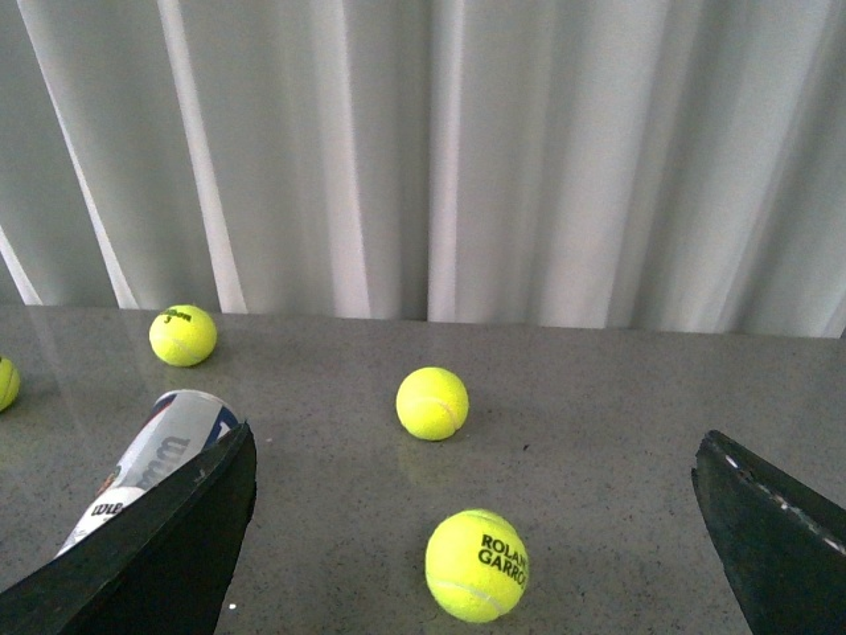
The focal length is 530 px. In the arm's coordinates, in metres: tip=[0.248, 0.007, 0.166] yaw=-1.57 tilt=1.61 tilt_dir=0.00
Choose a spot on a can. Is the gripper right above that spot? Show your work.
Can: at (152, 457)
Going straight down, the gripper lands: below the image
Error right in the image ≈ -0.203 m
Error up in the image ≈ 0.202 m
Image right, in the arm's axes = (cos(yaw), sin(yaw)) = (cos(-1.57), sin(-1.57)) = (0.001, -1.000)
Image up, in the arm's axes = (-sin(yaw), cos(yaw)) = (1.000, 0.001)
Move = error right * image right + error up * image up = -0.203 * (0.001, -1.000) + 0.202 * (1.000, 0.001) = (0.202, 0.203) m
Goal = tip + move = (0.248, 0.007) + (0.202, 0.203) = (0.450, 0.210) m
Distance to move = sqrt(0.202^2 + 0.203^2) = 0.286 m
Lined up (within 0.02 m)? 0.286 >= 0.02, so no
